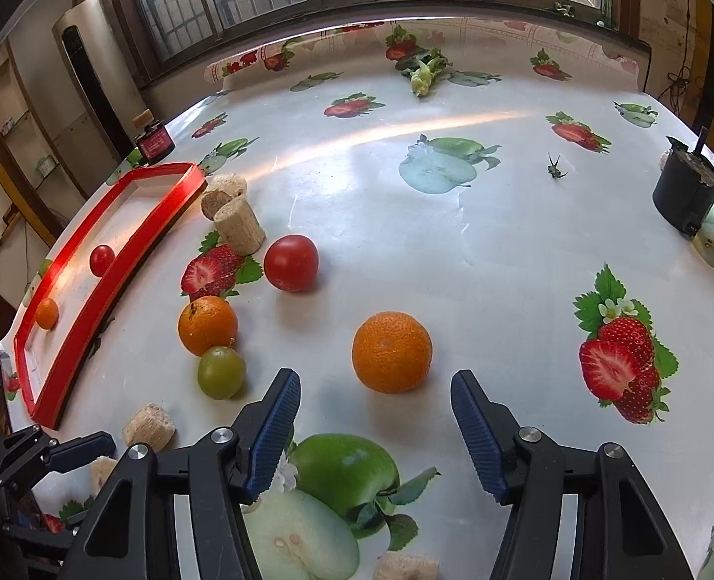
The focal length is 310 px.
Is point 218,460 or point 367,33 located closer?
point 218,460

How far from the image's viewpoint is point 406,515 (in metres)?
0.10

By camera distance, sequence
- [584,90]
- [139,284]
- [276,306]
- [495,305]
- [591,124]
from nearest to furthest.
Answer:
[495,305]
[276,306]
[139,284]
[591,124]
[584,90]

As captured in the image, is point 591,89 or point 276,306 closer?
point 276,306

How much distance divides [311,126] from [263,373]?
0.28 meters

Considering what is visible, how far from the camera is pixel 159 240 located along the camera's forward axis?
0.817 feet

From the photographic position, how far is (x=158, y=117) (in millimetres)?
1567

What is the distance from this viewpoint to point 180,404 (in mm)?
150

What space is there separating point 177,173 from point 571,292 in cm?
38.2

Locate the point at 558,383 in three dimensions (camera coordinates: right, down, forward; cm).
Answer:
(9.4, 4.4, 11.7)

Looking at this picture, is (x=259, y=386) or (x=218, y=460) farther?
(x=259, y=386)

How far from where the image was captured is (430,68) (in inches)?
13.12

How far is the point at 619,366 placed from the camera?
0.11 m

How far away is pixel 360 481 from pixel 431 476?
3.1 cm

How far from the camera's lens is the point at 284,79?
0.50 metres

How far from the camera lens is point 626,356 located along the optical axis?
112mm

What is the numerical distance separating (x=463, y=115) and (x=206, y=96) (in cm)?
182.0

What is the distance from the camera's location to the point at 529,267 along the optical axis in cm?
15.6

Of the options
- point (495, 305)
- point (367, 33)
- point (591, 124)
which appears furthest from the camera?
point (367, 33)

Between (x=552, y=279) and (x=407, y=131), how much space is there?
20.0 centimetres

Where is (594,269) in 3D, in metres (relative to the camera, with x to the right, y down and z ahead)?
(0.143, -0.013, 0.145)

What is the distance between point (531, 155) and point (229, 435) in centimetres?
28.2

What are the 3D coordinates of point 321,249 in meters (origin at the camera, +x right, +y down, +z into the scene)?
(-0.023, -0.026, 0.194)
